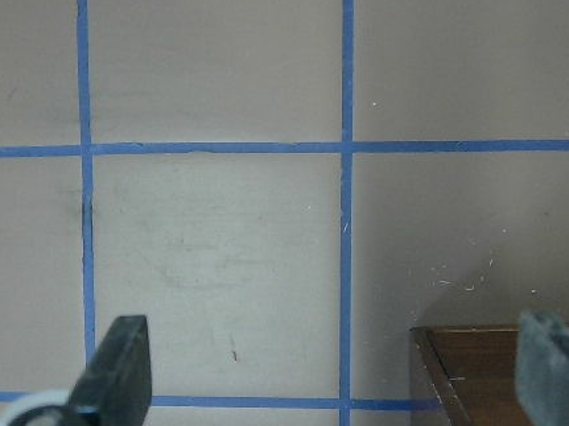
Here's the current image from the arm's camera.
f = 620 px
Q: Give the 3D distance separating the surface at (386, 232) and the surface at (493, 178).
A: About 0.106 meters
Q: Quick one: depth of the surface at (524, 220)?
A: About 0.548 meters
Q: Find the real distance, not the image one, between the surface at (502, 24) and the surface at (524, 220).
A: About 0.174 meters
Q: Say whether the surface at (399, 85) is located less than 0.8 meters from the camera that shot this. Answer yes or no.
A: Yes
